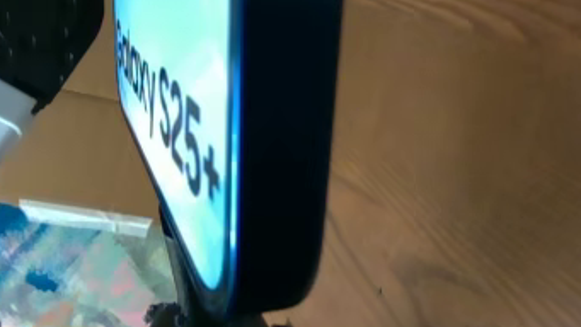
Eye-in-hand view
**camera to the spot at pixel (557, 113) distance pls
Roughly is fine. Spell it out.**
Forty-one centimetres.

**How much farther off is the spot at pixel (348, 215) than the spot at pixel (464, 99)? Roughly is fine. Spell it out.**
Twelve centimetres.

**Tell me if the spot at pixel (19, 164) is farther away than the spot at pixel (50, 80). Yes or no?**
Yes.

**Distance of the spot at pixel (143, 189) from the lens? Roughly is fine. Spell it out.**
Ninety-three centimetres.

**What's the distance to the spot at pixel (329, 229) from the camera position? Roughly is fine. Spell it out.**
Sixty-three centimetres.

